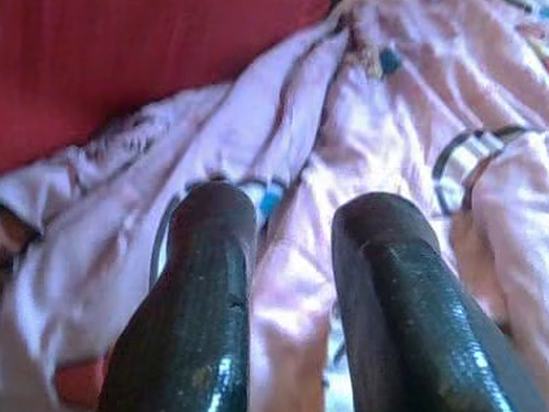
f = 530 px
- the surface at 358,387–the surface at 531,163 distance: 40.4 cm
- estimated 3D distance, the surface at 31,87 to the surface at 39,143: 6.2 cm
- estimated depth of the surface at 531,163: 43.0 cm
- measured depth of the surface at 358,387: 8.1 cm
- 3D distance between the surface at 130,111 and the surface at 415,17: 46.6 cm
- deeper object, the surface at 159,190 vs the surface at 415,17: the surface at 415,17
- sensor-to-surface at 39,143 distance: 41.7 cm
